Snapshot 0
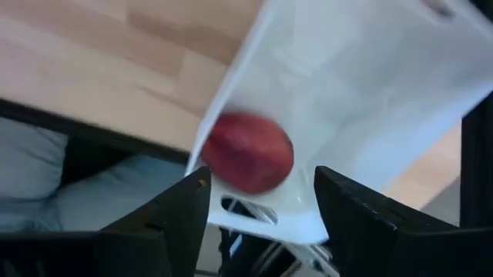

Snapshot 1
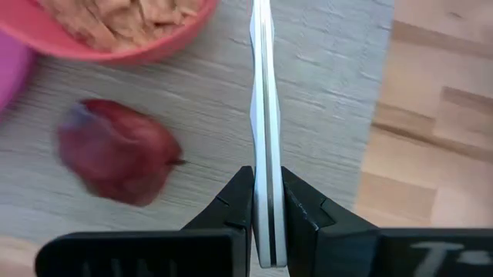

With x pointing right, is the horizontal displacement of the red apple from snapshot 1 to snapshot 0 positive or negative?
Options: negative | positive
positive
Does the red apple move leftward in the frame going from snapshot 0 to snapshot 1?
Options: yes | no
yes
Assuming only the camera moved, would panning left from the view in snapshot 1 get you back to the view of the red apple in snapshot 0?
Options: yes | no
yes
